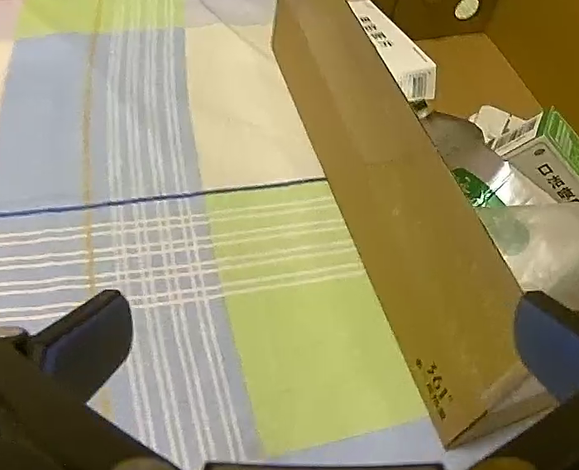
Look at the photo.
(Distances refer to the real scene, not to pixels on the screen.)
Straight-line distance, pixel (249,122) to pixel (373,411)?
around 0.222 meters
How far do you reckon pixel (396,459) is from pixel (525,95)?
around 0.332 meters
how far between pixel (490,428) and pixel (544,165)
around 0.149 meters
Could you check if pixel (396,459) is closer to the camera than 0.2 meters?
no
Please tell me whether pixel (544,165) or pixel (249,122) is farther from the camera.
pixel (249,122)
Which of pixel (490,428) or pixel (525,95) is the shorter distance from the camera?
pixel (490,428)
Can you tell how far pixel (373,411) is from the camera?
around 0.326 meters
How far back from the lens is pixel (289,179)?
around 0.412 meters
